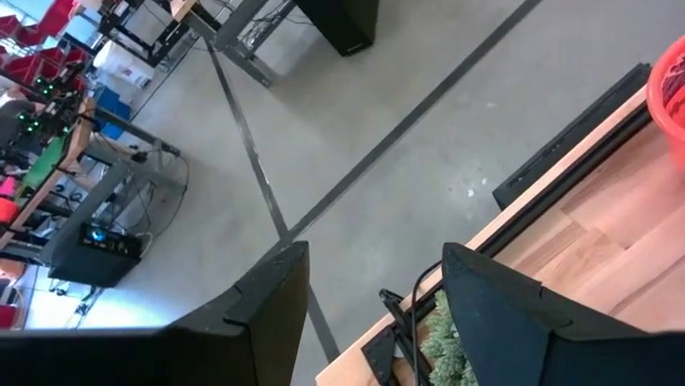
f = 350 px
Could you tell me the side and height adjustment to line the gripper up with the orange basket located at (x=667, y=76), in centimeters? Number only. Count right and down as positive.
32.2, -5.0
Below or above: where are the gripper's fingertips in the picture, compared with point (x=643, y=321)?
above
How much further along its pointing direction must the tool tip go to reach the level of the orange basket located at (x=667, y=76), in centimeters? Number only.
28.2
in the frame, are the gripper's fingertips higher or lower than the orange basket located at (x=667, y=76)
lower
